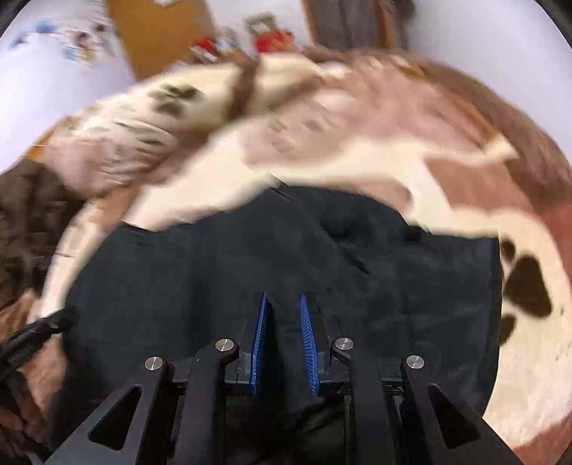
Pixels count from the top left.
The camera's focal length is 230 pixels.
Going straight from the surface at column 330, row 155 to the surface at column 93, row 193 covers 60.9cm.
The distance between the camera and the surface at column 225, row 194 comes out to 35.7cm.
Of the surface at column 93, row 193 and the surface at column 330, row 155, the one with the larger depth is the surface at column 93, row 193.
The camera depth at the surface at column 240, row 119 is 53.6cm.
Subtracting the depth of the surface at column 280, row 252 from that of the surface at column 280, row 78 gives 37.5cm.
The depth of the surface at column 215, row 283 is 14.3cm.
